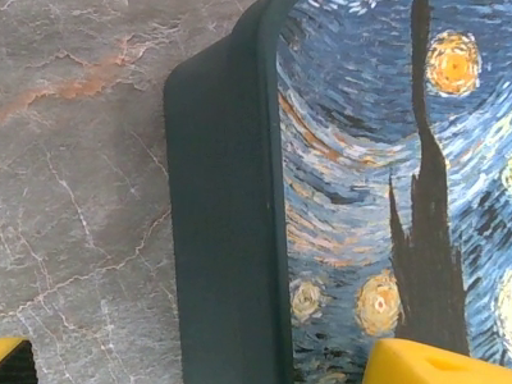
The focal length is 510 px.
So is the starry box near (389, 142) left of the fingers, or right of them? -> My answer: right.
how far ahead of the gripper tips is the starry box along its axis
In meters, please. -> Looks like 0.021 metres.
